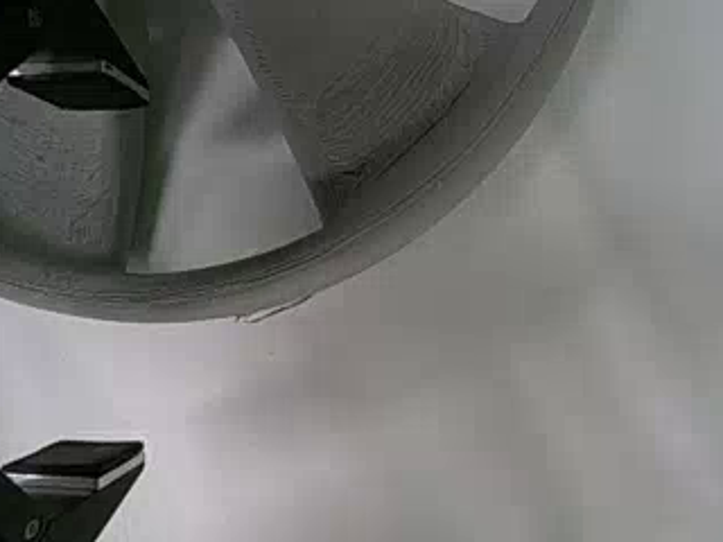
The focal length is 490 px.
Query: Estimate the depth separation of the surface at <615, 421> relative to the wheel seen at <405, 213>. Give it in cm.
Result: ~3 cm
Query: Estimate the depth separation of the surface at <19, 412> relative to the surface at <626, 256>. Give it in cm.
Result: ~3 cm
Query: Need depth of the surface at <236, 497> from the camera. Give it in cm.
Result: ~19 cm
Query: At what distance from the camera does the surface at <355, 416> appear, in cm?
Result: ~18 cm
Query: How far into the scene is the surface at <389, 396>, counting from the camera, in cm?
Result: ~18 cm
